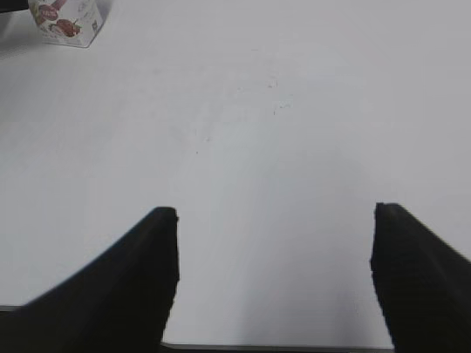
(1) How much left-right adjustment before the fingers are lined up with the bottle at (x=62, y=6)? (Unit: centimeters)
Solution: left: 21.5
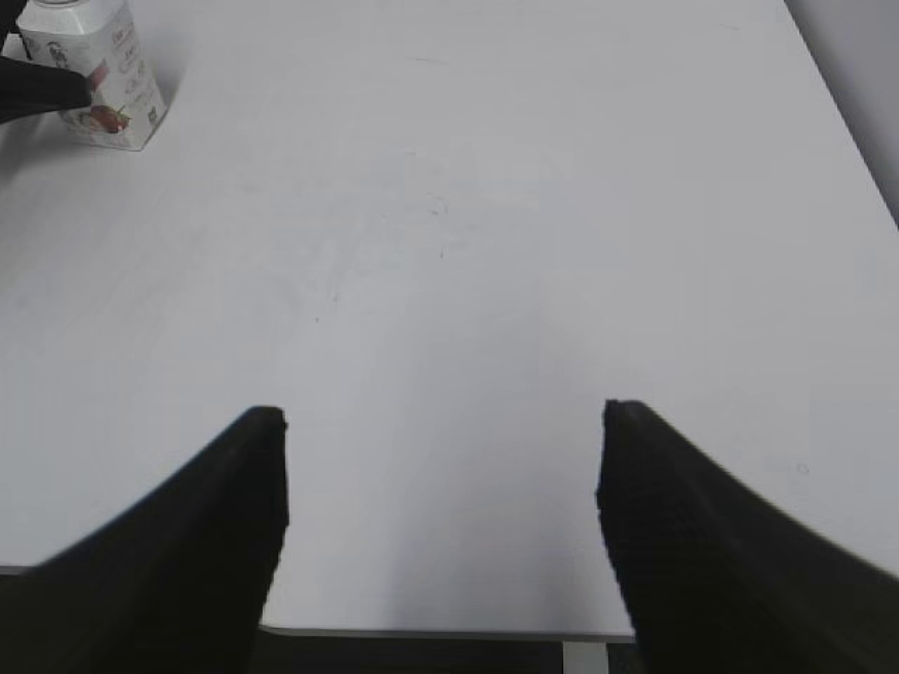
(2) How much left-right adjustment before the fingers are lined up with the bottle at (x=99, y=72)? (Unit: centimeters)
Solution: left: 21.1
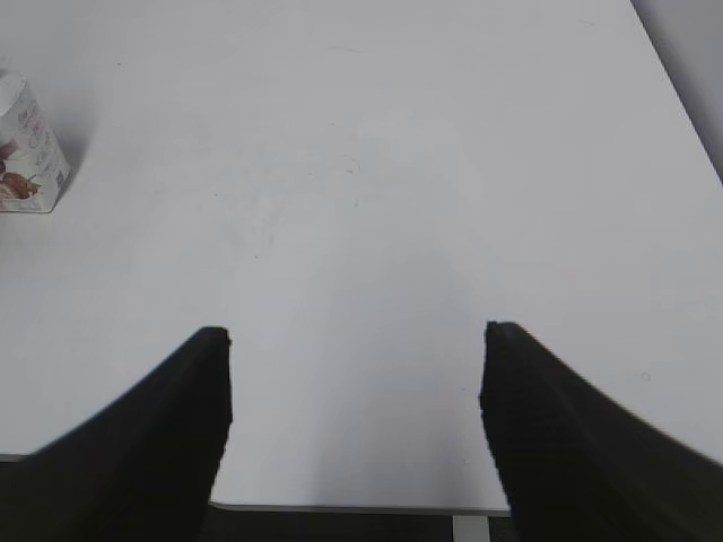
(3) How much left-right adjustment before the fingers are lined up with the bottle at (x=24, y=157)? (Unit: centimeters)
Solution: left: 23.6
